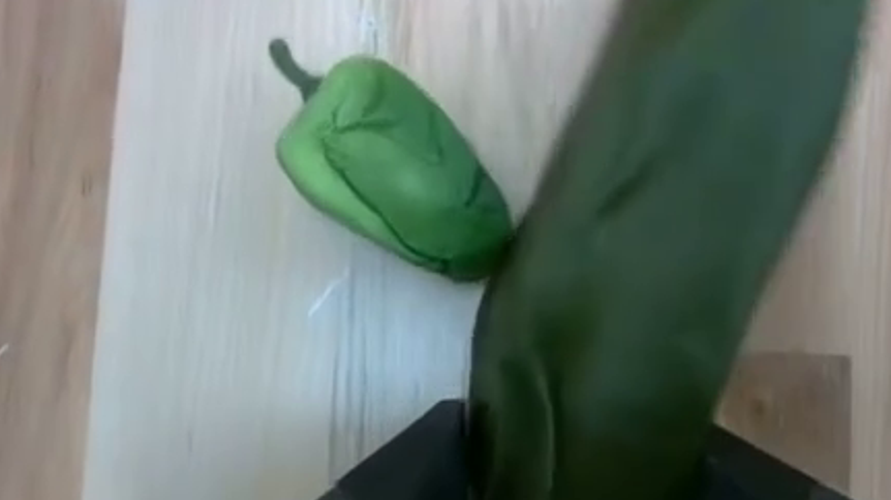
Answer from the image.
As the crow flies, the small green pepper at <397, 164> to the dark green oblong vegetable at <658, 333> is 4 centimeters.
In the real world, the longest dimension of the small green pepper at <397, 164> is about 4 centimeters.
